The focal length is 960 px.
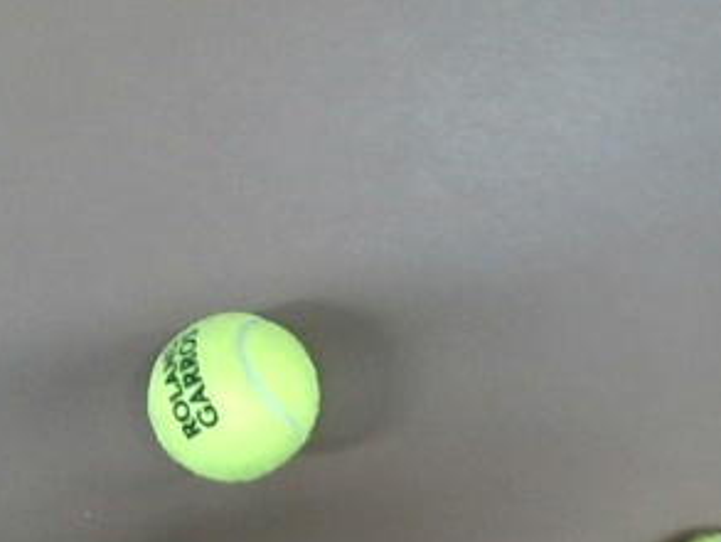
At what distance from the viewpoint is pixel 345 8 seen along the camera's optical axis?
408 mm

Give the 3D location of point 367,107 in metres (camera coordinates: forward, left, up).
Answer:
(0.410, -0.004, 0.069)

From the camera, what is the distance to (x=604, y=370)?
16.23 inches

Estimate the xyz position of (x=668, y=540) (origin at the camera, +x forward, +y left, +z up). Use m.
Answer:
(0.416, -0.139, -0.122)

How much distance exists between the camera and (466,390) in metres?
0.42

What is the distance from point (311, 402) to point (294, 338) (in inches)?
1.11

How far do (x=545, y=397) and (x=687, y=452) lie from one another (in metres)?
0.07

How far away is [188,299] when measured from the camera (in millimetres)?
420

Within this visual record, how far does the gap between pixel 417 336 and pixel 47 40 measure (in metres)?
0.20

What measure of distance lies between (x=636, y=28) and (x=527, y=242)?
100 mm

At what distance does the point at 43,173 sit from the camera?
41.9 cm

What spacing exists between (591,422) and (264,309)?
0.15 m

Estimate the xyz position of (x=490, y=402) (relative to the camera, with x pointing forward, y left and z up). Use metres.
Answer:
(0.416, -0.058, -0.058)

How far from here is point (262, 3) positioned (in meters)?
0.41

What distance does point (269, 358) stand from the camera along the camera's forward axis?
36.7cm

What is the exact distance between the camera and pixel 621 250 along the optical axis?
1.341 feet

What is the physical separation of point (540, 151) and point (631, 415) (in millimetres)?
122

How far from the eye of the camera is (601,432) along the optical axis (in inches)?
16.31
